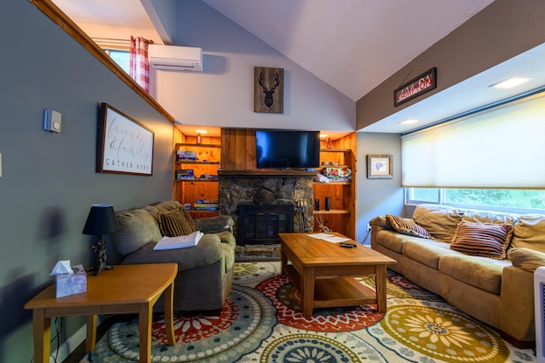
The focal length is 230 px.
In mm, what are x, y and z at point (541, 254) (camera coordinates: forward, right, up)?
(1625, 1850, -502)

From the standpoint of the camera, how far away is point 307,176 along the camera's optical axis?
163 inches

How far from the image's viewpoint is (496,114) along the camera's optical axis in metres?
2.79

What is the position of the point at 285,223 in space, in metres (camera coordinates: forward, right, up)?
(4.07, 0.22, -0.73)

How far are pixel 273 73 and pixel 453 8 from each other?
8.36 feet

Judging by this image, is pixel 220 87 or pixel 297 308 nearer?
pixel 297 308

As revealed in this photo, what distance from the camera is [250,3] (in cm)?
343

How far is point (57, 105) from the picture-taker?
1400 millimetres

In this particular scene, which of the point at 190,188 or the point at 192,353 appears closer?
the point at 192,353

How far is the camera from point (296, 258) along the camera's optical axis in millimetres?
2180

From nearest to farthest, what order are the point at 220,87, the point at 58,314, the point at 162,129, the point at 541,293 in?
the point at 58,314 → the point at 541,293 → the point at 162,129 → the point at 220,87

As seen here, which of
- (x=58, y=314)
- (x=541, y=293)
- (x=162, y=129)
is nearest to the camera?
(x=58, y=314)

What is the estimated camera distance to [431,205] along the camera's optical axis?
135 inches

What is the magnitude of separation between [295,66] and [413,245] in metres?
3.35

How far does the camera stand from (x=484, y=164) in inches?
115

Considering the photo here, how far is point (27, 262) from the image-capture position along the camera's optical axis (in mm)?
1220

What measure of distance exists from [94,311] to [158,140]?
2.41m

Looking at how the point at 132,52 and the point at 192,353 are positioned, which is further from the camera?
the point at 132,52

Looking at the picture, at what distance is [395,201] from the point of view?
4369 millimetres

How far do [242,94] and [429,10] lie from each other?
266cm

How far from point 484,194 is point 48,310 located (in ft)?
14.4

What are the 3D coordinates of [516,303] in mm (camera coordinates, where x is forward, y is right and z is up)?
(1626, 1684, -842)

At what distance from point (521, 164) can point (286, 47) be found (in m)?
3.46
